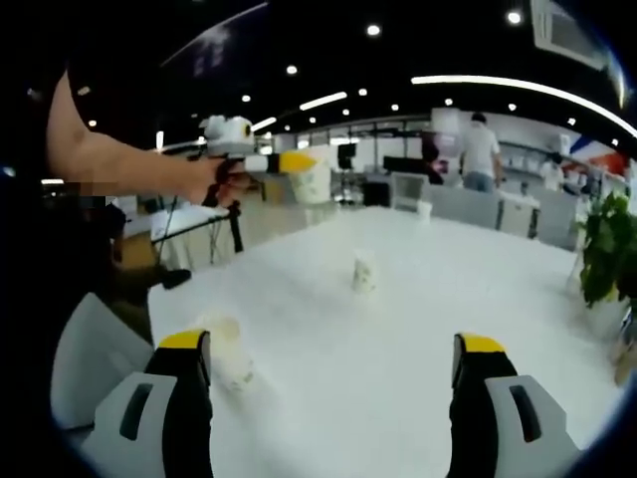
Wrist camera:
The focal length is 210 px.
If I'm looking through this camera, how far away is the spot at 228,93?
Approximately 315.5cm.
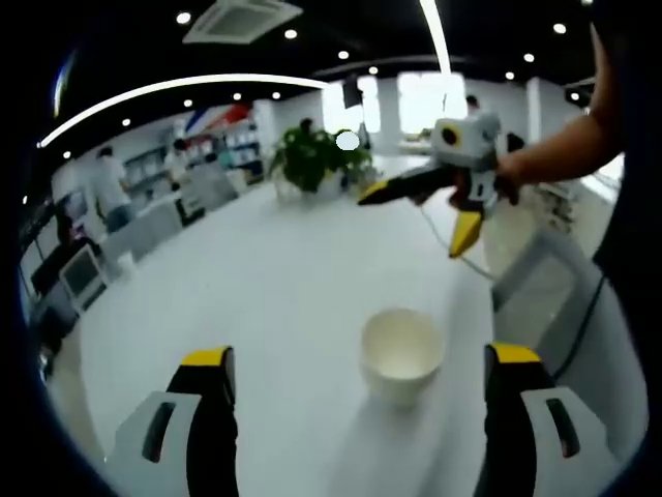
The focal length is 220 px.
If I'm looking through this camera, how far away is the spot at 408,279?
Approximately 40.4cm.
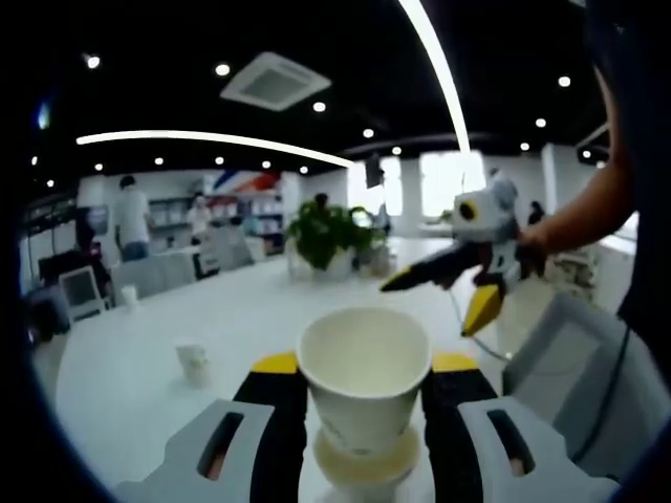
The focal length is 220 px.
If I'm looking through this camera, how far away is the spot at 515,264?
Approximately 20.0cm.
